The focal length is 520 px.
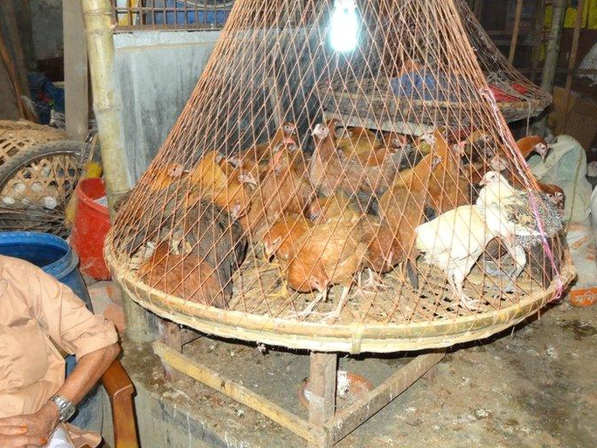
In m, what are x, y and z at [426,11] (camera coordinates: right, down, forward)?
(0.50, -0.82, 2.03)

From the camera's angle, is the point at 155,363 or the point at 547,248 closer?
the point at 547,248

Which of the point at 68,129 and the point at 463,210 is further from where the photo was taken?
the point at 68,129

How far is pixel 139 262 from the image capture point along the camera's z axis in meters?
2.18

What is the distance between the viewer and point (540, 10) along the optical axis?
21.8 ft

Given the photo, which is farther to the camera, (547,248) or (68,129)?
(68,129)

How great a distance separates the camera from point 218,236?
222 cm

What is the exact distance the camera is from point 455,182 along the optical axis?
2.25 m

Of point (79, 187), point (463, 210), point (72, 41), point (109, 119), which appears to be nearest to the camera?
point (463, 210)

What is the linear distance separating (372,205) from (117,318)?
1791 millimetres

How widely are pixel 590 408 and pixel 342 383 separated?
4.06 feet

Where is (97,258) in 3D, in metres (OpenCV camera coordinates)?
(-1.30, 0.22, 3.40)

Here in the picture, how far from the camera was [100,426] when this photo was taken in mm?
2633

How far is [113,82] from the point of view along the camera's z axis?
2.50m

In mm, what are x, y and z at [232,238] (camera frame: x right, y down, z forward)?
(-278, 61, 2225)

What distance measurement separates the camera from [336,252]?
1.94 m

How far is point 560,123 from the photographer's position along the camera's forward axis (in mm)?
6630

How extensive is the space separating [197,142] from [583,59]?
5.88m

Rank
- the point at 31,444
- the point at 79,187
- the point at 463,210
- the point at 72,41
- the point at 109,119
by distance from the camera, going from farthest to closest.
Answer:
the point at 72,41 > the point at 79,187 > the point at 109,119 > the point at 463,210 > the point at 31,444

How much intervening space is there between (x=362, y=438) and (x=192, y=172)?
1460 millimetres

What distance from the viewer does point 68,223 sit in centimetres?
375

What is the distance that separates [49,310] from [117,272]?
0.29 meters

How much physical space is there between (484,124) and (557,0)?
3.99 m
